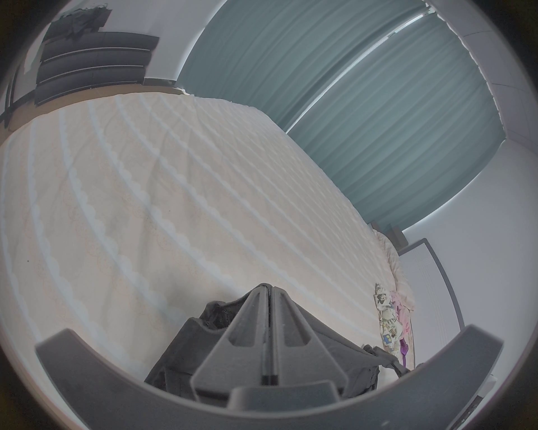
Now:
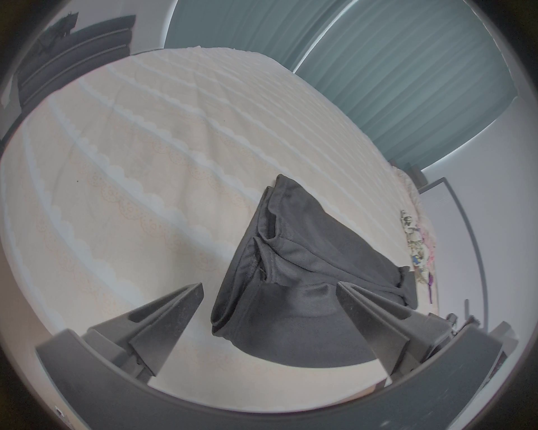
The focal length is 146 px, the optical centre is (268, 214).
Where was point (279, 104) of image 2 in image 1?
[252, 177]
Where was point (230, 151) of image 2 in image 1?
[165, 256]
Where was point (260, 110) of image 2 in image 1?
[224, 189]
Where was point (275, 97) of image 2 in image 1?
[250, 168]
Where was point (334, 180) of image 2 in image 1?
[293, 277]
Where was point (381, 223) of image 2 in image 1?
[347, 313]
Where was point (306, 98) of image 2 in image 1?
[289, 165]
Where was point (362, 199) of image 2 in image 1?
[326, 292]
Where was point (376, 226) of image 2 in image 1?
[339, 320]
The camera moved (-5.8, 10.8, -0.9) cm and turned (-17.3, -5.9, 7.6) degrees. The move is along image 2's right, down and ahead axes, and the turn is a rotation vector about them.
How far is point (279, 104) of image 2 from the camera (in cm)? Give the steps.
In image 1: (252, 177)
Lens distortion: too large to triangulate
Depth by eye ≈ 35.0 cm
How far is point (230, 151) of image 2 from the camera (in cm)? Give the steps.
In image 1: (165, 256)
Lens distortion: too large to triangulate
Depth by eye ≈ 19.3 cm
